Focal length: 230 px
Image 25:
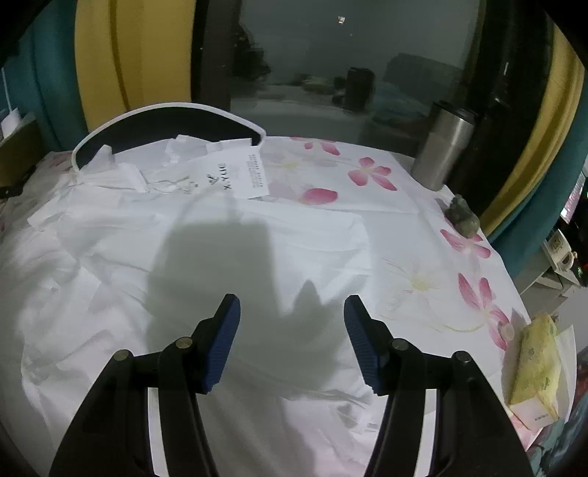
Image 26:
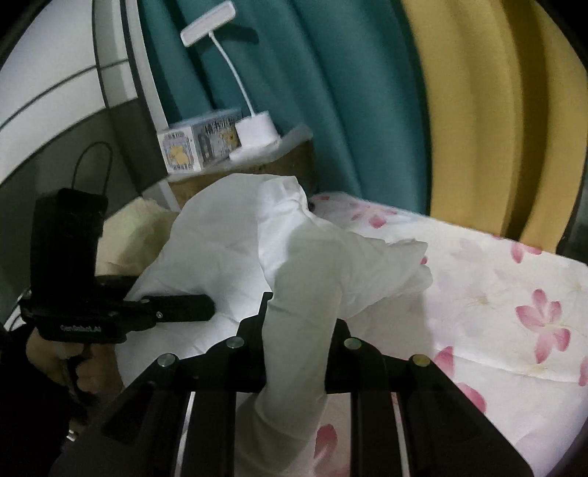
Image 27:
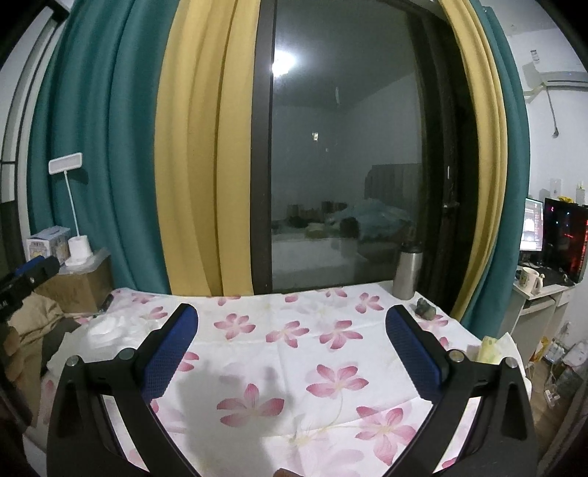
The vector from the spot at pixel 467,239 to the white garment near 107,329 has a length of 1.27 m.
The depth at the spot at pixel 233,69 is 0.44 m.
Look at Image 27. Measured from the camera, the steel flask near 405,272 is 0.55 m away.
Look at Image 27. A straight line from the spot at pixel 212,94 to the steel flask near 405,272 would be 0.70 m long.
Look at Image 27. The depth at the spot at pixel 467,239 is 0.74 m.
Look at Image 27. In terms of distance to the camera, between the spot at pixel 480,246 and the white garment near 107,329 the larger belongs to the spot at pixel 480,246.
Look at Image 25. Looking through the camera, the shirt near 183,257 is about 0.17 m away.
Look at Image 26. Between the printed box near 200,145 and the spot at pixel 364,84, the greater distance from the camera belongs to the printed box near 200,145.
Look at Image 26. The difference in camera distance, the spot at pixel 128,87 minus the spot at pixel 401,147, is 0.05 m.
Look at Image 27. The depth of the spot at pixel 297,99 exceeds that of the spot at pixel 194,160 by 0.12 m.
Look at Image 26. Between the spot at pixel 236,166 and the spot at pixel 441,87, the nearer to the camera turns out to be the spot at pixel 441,87.
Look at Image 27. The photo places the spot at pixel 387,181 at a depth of 0.92 m.
